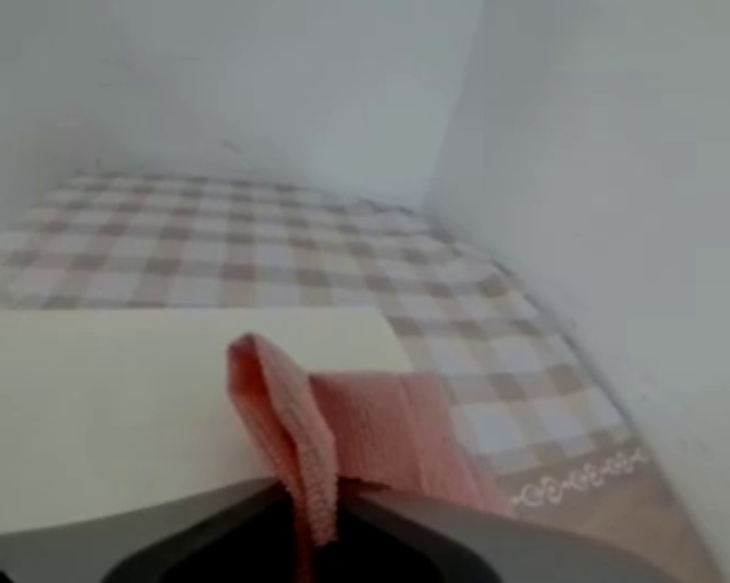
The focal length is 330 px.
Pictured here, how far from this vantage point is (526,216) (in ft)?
1.560

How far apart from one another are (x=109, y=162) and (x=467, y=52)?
707 millimetres

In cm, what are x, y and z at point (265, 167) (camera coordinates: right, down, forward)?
(-18.2, -23.7, 59.2)

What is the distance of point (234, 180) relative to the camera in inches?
21.37

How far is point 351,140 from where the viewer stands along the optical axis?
0.618 metres

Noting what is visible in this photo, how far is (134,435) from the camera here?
105 mm

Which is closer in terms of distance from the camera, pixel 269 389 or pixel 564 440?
pixel 269 389

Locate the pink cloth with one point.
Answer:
(362, 420)

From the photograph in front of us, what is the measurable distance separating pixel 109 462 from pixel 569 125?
561 millimetres

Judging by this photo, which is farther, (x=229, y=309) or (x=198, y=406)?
(x=229, y=309)

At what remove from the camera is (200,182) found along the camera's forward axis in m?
0.498

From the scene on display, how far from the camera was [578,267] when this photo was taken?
39.5 cm

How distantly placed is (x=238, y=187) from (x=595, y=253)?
52.0cm

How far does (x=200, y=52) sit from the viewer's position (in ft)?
1.483

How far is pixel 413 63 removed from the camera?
56.8 centimetres

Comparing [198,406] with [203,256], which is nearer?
[198,406]

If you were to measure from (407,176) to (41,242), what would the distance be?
2.095ft

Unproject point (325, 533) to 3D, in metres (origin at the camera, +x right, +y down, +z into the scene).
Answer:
(-0.009, 0.068, 0.081)
